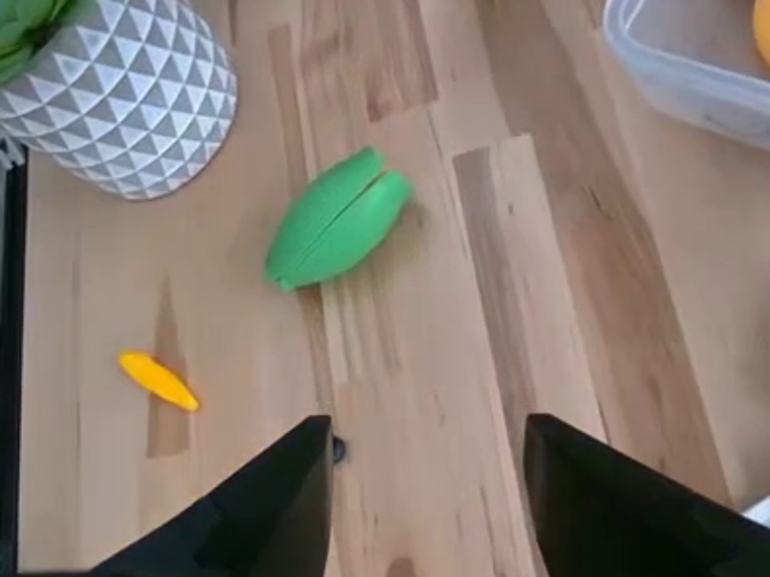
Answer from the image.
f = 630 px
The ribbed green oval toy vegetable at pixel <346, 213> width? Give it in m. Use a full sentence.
In reality, the ribbed green oval toy vegetable at pixel <346, 213> is 0.044 meters wide.

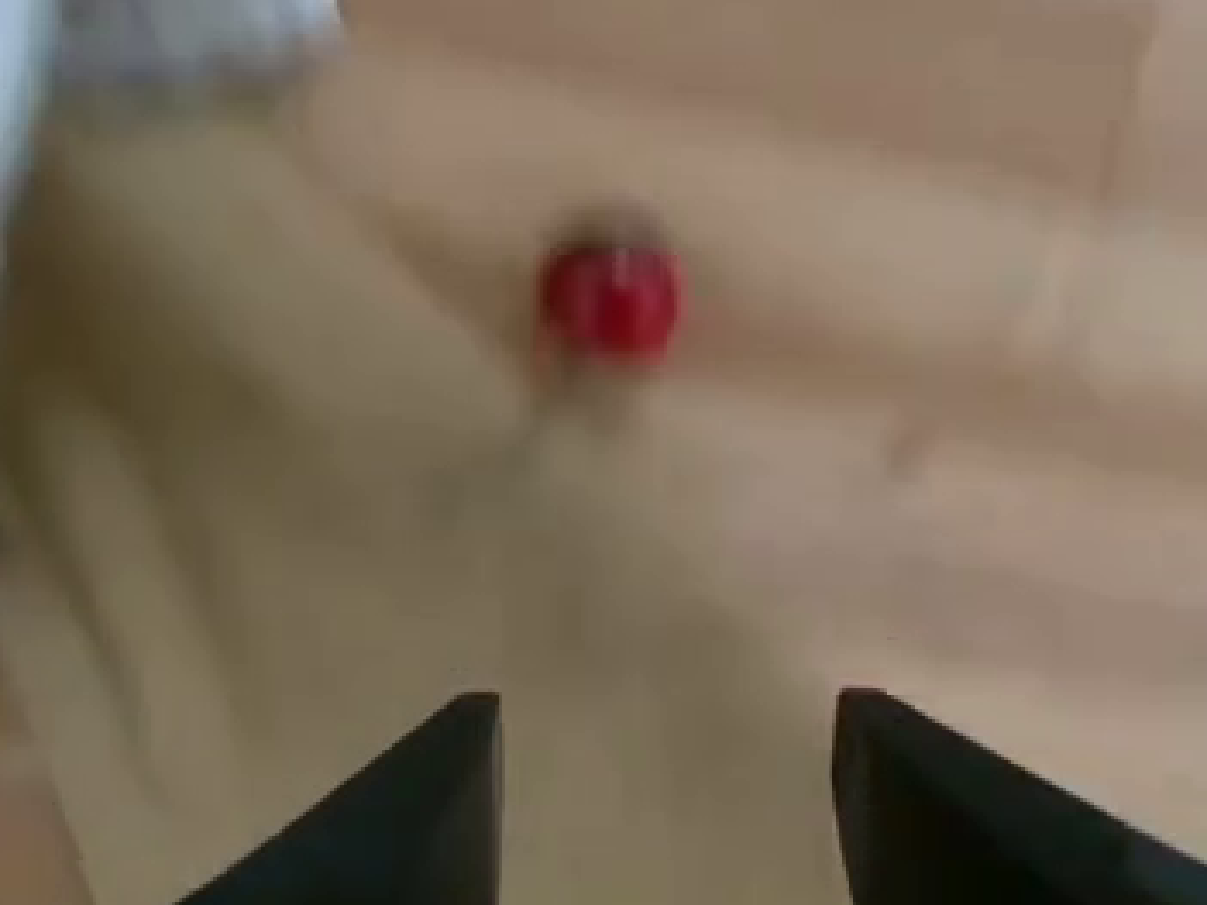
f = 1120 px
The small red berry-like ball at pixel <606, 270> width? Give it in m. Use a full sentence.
In reality, the small red berry-like ball at pixel <606, 270> is 0.023 meters wide.

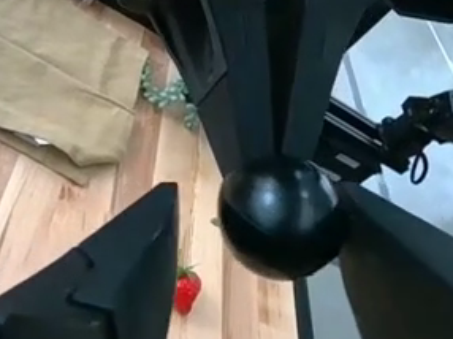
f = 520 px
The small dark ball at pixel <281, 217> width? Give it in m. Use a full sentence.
In reality, the small dark ball at pixel <281, 217> is 0.022 meters wide.

